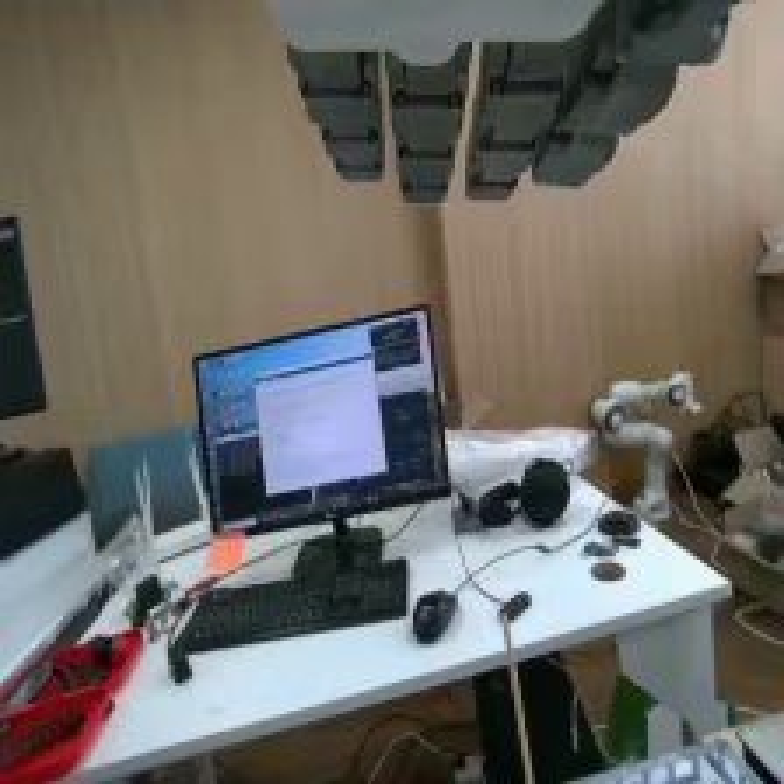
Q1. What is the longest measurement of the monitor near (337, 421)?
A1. close to 526mm

